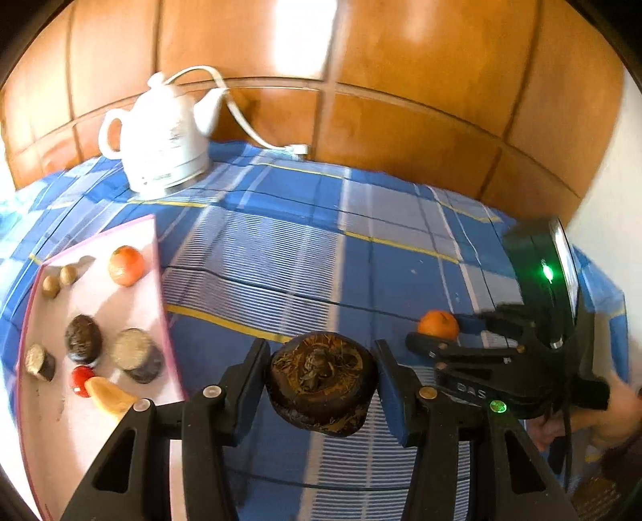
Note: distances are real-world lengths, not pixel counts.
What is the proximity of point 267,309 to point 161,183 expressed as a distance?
0.27 m

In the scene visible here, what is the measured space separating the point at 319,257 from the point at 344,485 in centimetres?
21.6

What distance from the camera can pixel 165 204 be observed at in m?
0.29

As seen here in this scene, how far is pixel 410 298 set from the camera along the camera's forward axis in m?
0.25

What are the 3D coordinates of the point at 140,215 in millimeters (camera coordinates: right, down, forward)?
(-254, -91, 275)

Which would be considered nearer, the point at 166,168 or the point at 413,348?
the point at 413,348

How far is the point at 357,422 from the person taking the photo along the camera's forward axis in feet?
0.28

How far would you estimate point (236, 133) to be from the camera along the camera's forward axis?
16.95 inches

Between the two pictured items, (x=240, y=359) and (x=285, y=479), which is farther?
(x=240, y=359)

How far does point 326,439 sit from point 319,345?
3.63 inches

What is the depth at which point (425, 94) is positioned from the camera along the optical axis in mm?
331

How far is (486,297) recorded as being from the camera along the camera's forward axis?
10.48 inches

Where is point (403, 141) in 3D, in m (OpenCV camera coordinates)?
(0.166, -0.274, 0.413)

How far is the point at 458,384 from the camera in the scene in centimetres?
12.3

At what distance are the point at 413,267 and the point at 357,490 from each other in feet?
0.79

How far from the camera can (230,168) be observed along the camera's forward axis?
38.7cm

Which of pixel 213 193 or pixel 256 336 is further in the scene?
pixel 213 193

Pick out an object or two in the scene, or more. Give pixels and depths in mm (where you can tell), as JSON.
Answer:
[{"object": "wood panelling", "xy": [301, 36]}, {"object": "dark brown round fruit", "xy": [322, 383], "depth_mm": 88}]
